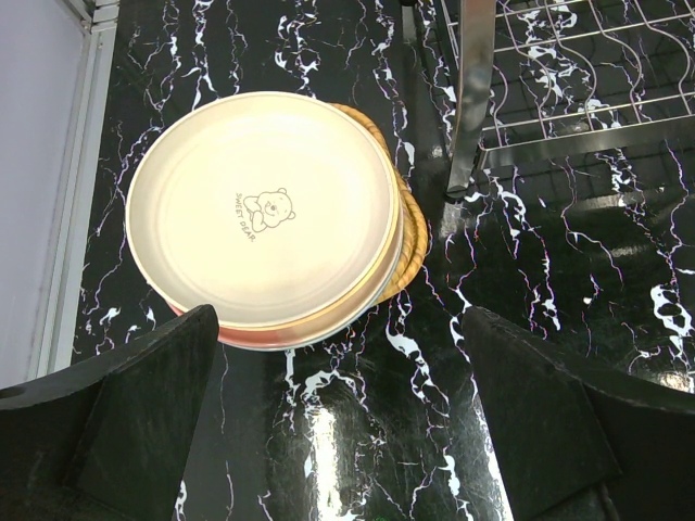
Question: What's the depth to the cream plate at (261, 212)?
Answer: Approx. 33.0 cm

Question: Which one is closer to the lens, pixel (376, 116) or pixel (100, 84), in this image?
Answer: Pixel (376, 116)

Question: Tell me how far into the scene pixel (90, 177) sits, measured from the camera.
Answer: Approx. 47.2 cm

